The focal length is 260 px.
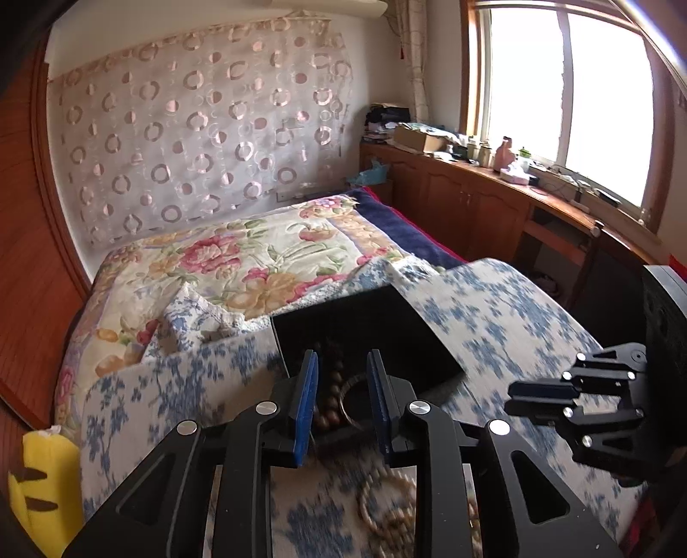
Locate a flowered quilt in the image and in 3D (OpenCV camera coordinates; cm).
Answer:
(257,266), at (-30.4, -9.2, 90.6)

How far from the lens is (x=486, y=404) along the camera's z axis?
219 millimetres

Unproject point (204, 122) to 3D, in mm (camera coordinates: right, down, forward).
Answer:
(-960, -1170, 1361)

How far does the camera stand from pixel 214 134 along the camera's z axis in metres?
1.453

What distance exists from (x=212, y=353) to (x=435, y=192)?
1624mm

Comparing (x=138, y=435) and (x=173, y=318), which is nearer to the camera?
(x=138, y=435)

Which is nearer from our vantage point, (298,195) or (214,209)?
(214,209)

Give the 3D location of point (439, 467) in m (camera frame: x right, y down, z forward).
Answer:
(0.023, 0.042, 0.050)

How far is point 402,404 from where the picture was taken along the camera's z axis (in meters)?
0.079

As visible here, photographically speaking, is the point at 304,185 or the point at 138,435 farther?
the point at 304,185

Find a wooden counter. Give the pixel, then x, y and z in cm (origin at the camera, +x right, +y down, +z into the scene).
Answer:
[493, 201], at (80.2, -48.0, 118.2)

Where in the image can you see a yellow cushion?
[40,485]

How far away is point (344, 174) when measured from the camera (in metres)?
2.096

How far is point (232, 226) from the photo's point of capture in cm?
116.4

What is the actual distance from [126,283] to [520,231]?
1.792 metres

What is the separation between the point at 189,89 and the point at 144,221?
3.305ft

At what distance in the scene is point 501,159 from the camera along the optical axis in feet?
3.960

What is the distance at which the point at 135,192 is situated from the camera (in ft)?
4.443

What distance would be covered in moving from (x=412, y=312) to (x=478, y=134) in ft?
6.613

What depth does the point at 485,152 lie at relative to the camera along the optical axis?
134.2cm
